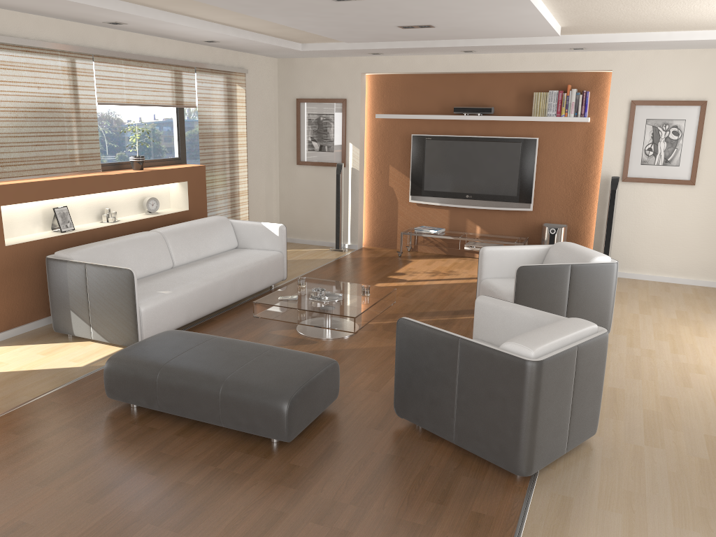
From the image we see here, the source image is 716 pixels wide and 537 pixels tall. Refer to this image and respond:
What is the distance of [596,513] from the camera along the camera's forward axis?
9.39ft

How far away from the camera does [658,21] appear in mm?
5255

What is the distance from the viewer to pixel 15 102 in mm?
4878

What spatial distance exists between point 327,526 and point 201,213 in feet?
16.2

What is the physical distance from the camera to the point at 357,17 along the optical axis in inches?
189

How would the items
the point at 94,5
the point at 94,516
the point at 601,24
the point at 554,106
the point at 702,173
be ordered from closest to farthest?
the point at 94,516
the point at 94,5
the point at 601,24
the point at 702,173
the point at 554,106

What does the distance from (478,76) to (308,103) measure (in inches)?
89.0

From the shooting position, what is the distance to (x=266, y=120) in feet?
27.1

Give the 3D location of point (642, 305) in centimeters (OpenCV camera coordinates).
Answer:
(281, 37, 611)

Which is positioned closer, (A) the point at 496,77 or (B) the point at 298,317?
(B) the point at 298,317

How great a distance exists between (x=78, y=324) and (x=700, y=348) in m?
4.93

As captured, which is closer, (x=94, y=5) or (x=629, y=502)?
(x=629, y=502)

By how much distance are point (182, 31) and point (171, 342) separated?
3.30m

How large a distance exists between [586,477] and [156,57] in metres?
5.44

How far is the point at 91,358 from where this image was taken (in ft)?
15.0

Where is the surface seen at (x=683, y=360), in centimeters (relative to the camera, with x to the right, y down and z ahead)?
(248, 70, 473)

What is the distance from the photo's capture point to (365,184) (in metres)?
8.52

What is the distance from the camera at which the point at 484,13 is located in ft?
14.9

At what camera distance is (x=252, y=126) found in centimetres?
798

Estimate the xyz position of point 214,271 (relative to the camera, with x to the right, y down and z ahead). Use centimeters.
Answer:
(-129, 3, 559)

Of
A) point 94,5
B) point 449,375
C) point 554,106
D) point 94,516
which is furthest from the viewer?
point 554,106

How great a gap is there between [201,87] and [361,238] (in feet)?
9.53

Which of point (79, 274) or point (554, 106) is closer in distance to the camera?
point (79, 274)
